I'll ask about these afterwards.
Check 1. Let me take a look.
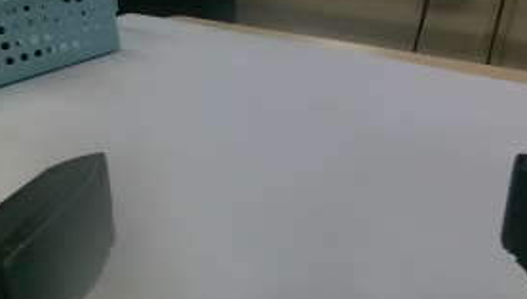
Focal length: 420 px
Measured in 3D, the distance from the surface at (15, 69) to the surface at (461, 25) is 137.1 cm.
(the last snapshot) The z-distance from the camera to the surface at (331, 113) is 34.7 cm.
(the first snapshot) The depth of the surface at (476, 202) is 23.9 cm.
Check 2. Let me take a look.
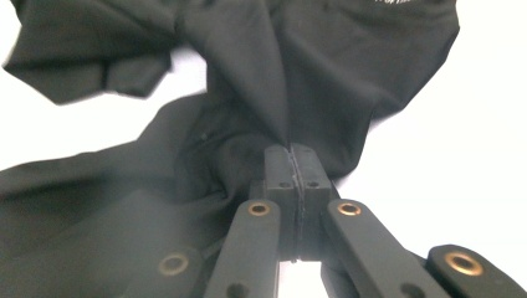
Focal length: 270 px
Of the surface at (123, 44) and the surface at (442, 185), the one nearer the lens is the surface at (442, 185).
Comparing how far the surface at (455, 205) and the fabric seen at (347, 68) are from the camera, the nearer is the surface at (455, 205).
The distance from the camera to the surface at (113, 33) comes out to 18.7 cm.
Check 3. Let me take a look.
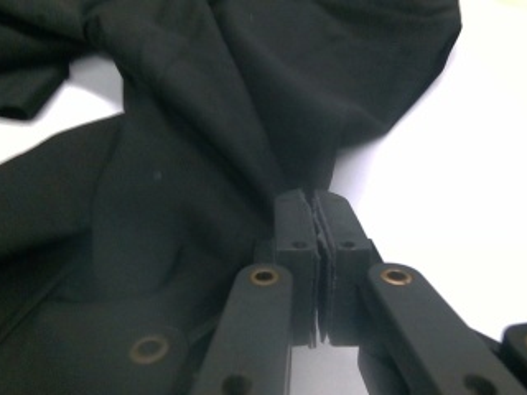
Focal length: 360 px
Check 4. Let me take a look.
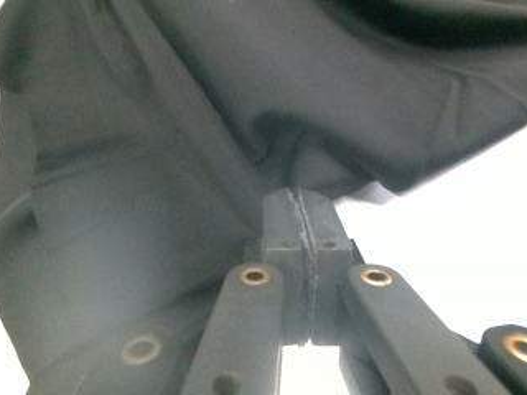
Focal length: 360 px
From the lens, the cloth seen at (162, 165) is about 14.5 cm away.
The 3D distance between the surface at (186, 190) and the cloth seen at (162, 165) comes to 1.7 cm.
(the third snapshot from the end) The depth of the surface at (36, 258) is 10.5 cm.
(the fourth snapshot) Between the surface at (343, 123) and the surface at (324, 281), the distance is 8.3 cm.
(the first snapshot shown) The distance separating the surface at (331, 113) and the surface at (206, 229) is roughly 16.4 cm.
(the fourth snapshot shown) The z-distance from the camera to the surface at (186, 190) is 13.8 cm.
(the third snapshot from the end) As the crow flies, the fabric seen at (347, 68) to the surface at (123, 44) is 16.1 cm.
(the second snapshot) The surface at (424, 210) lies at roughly 14.6 cm from the camera.
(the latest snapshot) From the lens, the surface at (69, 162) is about 14.9 cm away.
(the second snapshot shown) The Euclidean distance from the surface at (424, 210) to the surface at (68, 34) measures 25.0 cm.
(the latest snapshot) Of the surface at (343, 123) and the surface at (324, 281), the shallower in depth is the surface at (324, 281).
